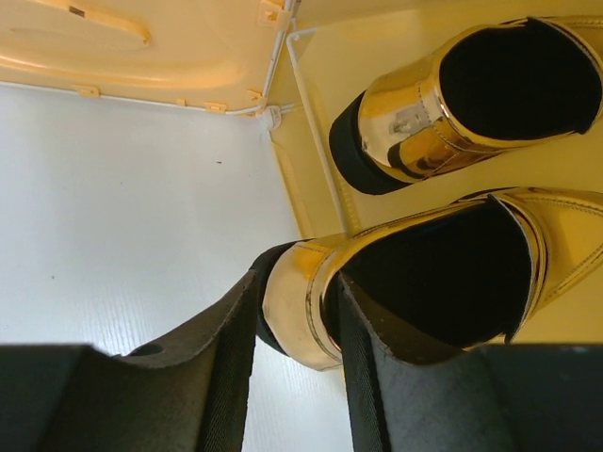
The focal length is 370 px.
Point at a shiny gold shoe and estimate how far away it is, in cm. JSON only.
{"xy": [512, 85], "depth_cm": 20.2}
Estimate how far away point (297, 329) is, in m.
0.162
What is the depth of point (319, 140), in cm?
25.9
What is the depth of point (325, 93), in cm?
26.1
